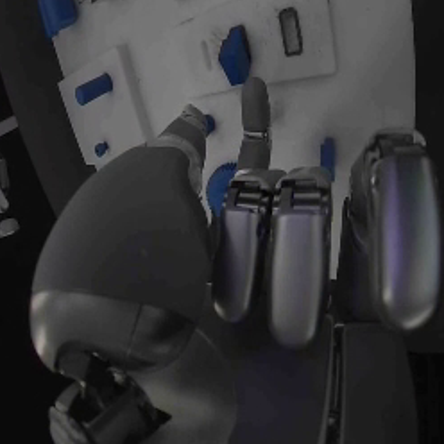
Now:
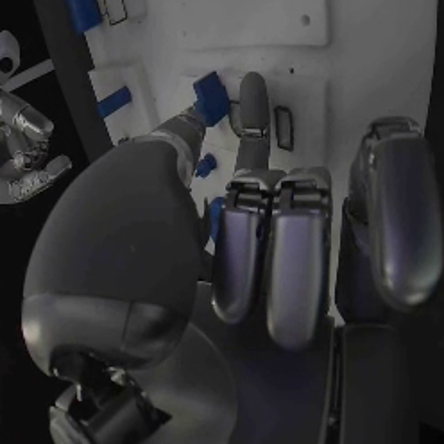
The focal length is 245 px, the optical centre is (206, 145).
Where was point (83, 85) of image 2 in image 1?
[50, 110]
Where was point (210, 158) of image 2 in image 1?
[209, 119]
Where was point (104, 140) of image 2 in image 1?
[74, 170]
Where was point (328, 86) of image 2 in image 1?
out of view
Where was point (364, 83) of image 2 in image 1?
out of view
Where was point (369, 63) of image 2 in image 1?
out of view
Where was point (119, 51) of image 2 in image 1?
[96, 41]
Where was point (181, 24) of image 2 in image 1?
out of view
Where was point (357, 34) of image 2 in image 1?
out of view
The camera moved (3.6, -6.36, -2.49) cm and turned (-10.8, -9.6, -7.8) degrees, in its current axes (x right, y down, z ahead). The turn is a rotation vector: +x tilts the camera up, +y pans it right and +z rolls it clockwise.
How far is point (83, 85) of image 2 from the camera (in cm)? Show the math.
Same point in image 1: (50, 110)
Lens distortion: too large to triangulate
Estimated depth ≈ 43.3 cm
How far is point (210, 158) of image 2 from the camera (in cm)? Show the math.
Same point in image 1: (209, 119)
Lens distortion: too large to triangulate
Estimated depth ≈ 21.8 cm
